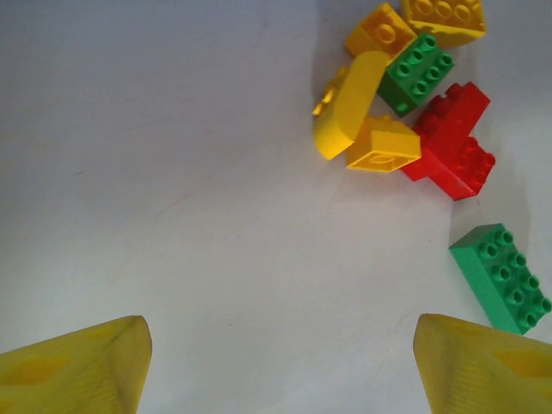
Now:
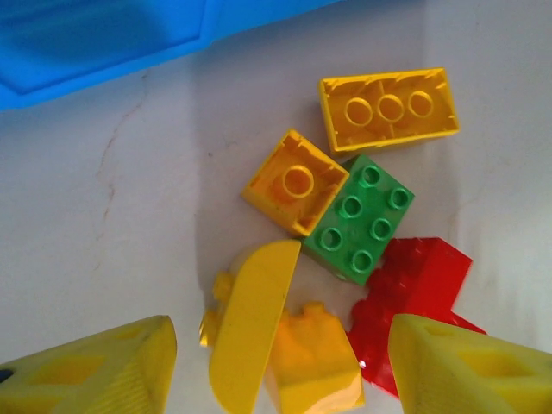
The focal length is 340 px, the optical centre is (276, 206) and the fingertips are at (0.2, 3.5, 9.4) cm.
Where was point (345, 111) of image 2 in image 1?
[416, 3]
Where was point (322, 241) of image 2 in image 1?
[397, 70]
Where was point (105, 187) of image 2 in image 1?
[261, 19]
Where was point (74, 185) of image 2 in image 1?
[244, 14]
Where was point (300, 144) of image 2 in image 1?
[389, 14]
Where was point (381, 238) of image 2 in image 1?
[434, 78]
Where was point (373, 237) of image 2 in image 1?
[428, 77]
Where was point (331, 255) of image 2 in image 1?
[401, 81]
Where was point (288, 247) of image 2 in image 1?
[383, 55]
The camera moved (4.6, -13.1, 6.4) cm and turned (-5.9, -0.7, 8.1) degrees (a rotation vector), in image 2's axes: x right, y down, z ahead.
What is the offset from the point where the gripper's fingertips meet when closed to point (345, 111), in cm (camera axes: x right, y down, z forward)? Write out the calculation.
Same point in image 1: (416, 3)
Lens distortion: small
Corrected for the turn = (416, 3) rotated by (5.9, 0.7, -8.1) degrees = (396, -69)
Shift in y = -69 - 111 = -180 px
Pixels from centre = -69 - 206 = -275 px
Depth = (focal length * move down - pixels from centre * move ahead) / shift = (340 * (-13.1) - (-275) * 6.4) / (-180) = (-4454 - (-1760)) / (-180) = -2694 / (-180) = 15.0 cm
Right of the camera = (x - centre x) * depth / focal length = (345 - 276) * 15.0 / 340 = 3.0 cm
Down from the camera = (y - centre y) * depth / focal length = (111 - 206) * 15.0 / 340 = -4.2 cm
Offset = (right, down, depth) - fingertips = (3.0, -4.2, 15.0) - (0.2, 3.5, 9.4) = (2.8, -7.7, 5.6) cm
Would closing now pinch that exact spot? no
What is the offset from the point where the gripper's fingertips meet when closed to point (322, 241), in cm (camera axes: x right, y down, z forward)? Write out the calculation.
Same point in image 1: (397, 70)
Lens distortion: small
Corrected for the turn = (397, 70) rotated by (5.9, 0.7, -8.1) degrees = (384, 10)
Shift in y = 10 - 241 = -231 px
Pixels from centre = 10 - 206 = -196 px
Depth = (focal length * move down - pixels from centre * move ahead) / shift = (340 * (-13.1) - (-196) * 6.4) / (-231) = (-4454 - (-1254.4)) / (-231) = -3199.6 / (-231) = 13.9 cm
Right of the camera = (x - centre x) * depth / focal length = (322 - 276) * 13.9 / 340 = 1.9 cm
Down from the camera = (y - centre y) * depth / focal length = (241 - 206) * 13.9 / 340 = 1.4 cm
Offset = (right, down, depth) - fingertips = (1.9, 1.4, 13.9) - (0.2, 3.5, 9.4) = (1.7, -2.1, 4.5) cm
Would closing now pinch that exact spot? no
